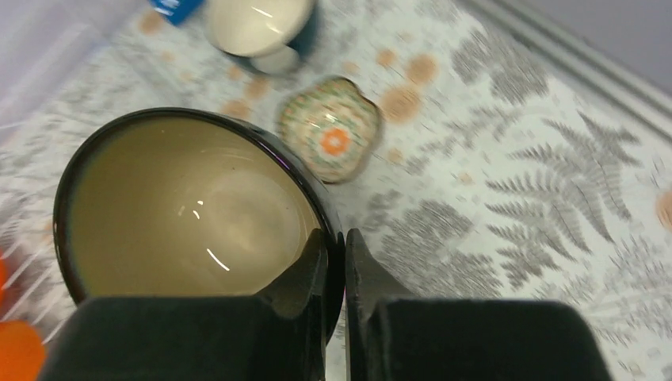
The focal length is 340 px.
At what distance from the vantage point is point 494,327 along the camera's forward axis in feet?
0.106

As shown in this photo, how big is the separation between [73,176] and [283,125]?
0.645 feet

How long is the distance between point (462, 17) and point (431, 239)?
0.221 metres

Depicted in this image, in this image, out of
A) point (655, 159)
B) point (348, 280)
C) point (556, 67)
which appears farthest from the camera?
point (556, 67)

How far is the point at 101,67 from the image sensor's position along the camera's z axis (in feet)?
1.485

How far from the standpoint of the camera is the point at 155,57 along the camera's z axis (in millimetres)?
430

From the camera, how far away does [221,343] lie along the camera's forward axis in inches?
1.24

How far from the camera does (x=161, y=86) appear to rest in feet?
1.366

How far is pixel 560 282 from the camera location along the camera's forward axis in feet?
0.866

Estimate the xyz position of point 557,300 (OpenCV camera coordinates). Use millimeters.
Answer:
(168, 82, 262)

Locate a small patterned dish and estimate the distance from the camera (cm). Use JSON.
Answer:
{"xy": [331, 139], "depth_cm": 30.8}

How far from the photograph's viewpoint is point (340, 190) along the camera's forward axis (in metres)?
0.327

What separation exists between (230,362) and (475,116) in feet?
1.055

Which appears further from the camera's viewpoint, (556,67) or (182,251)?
(556,67)

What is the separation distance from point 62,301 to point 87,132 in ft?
0.677

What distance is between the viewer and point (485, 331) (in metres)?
0.032

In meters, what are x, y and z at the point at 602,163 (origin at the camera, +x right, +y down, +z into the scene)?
(0.214, -0.025, 0.275)

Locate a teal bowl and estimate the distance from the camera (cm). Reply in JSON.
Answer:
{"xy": [261, 23], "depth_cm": 33.1}

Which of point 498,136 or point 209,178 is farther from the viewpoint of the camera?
point 498,136
